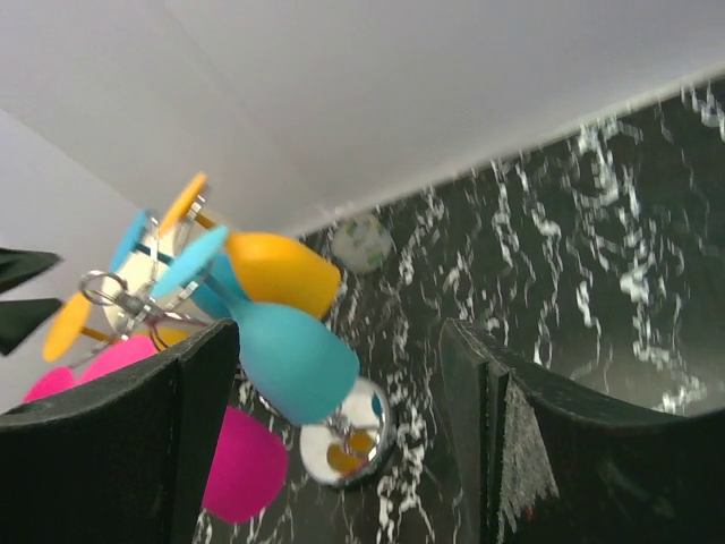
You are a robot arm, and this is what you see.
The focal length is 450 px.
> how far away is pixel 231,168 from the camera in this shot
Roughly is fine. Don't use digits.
eighty-seven centimetres
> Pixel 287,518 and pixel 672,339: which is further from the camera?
pixel 287,518
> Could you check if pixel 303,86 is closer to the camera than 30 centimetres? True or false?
false
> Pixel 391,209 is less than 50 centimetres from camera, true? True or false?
false
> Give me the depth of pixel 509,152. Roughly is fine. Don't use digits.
seventy-one centimetres
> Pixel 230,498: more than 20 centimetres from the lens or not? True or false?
true
